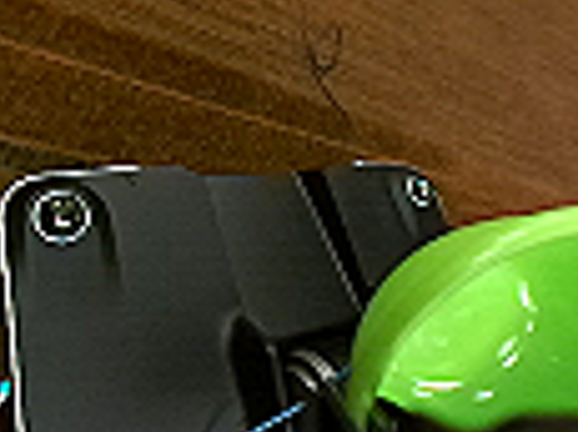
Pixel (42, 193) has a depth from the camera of 0.454m.
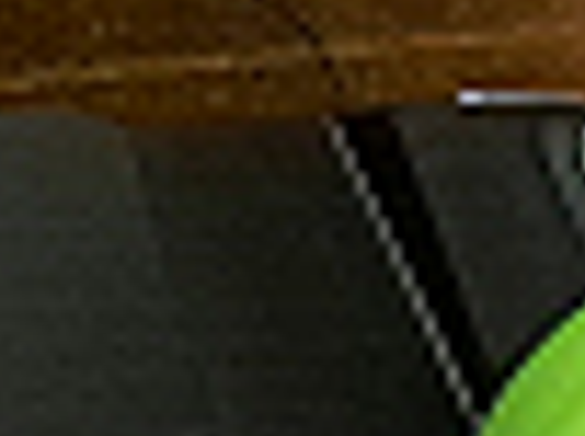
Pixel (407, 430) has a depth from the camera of 0.613m.
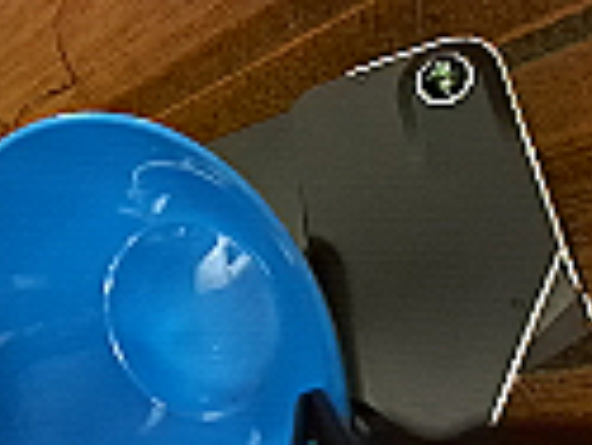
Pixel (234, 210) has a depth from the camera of 0.161m.
